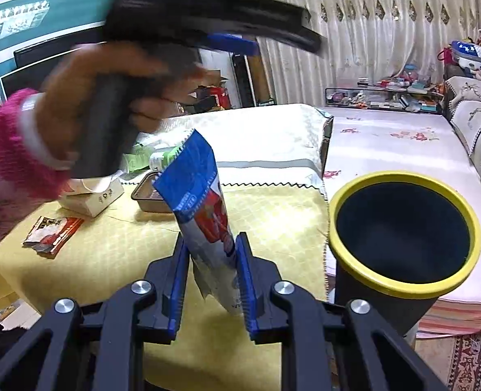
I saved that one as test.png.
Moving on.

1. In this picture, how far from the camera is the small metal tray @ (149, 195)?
0.306 m
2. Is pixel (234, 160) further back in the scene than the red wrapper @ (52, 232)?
yes
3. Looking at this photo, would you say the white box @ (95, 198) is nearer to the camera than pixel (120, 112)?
no
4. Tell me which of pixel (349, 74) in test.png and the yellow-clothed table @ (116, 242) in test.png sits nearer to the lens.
the yellow-clothed table @ (116, 242) in test.png
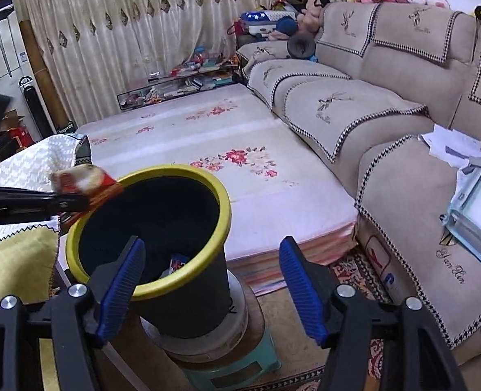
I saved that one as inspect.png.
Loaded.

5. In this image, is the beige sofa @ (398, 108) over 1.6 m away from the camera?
no
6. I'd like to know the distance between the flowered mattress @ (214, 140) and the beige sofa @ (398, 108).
1.040 m
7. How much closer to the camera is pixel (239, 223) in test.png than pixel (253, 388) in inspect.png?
0.349 m
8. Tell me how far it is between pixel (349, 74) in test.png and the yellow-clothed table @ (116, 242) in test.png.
2.963 m
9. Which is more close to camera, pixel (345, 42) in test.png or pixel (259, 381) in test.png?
pixel (259, 381) in test.png
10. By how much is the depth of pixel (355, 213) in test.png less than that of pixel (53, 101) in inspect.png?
1.749 m
